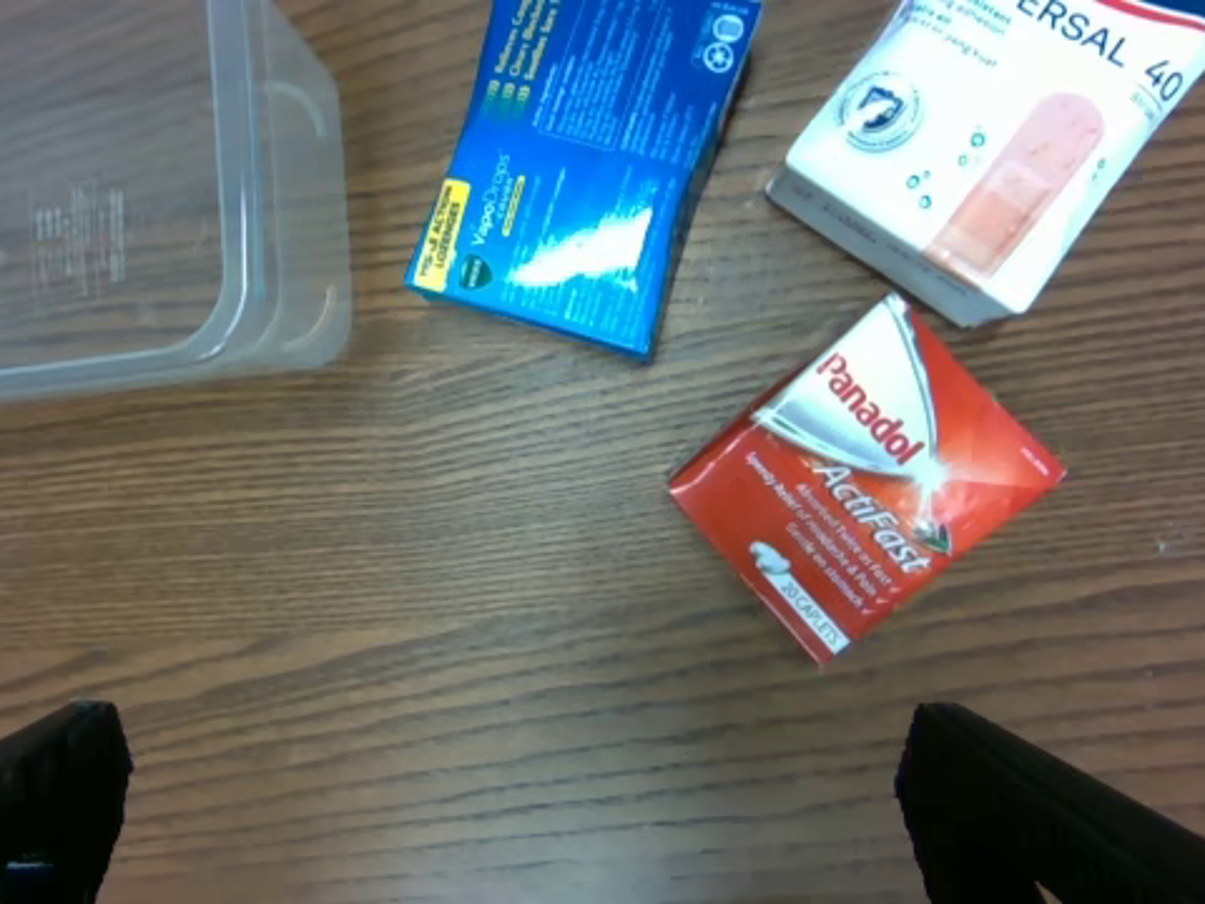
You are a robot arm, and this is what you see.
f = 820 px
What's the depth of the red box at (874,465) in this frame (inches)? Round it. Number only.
9
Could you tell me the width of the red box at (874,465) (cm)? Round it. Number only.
8
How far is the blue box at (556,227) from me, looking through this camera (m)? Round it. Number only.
0.25
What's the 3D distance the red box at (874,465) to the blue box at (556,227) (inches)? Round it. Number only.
5
